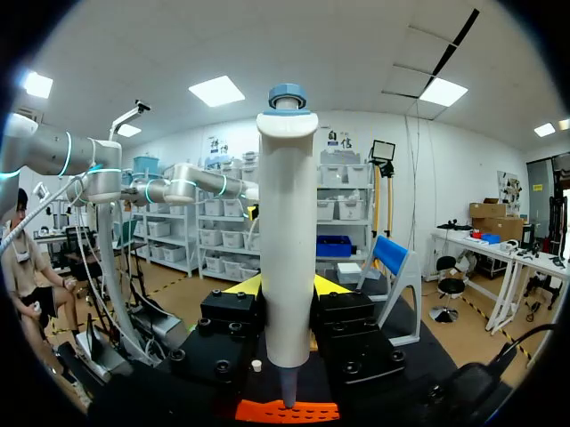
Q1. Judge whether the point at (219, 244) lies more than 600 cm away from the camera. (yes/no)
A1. No.

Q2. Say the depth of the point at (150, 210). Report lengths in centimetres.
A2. 277.8 cm.

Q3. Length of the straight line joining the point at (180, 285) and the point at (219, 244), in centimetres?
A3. 85.7 cm.

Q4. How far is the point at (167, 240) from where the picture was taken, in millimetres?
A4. 2602 mm.

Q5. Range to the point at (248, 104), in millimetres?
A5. 2501 mm.

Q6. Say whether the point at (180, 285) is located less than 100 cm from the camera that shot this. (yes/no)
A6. No.

